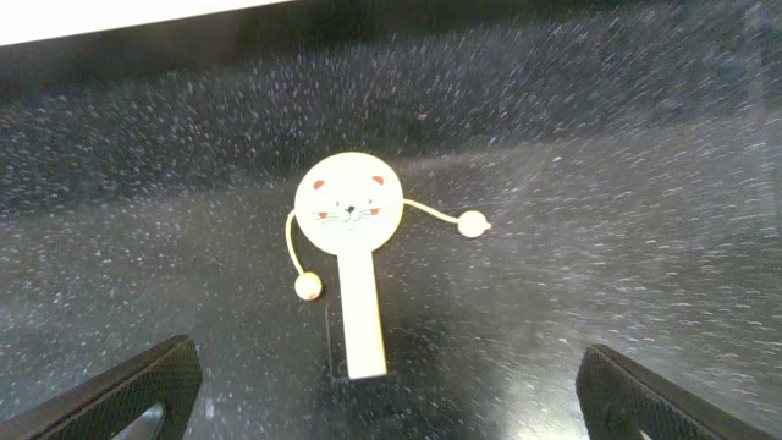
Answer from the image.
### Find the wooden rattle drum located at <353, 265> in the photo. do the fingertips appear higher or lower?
Lower.

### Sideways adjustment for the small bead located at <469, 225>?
3cm right.

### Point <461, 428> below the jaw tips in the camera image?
Yes.

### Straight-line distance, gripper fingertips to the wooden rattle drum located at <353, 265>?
8cm.

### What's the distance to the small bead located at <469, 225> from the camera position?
18cm.

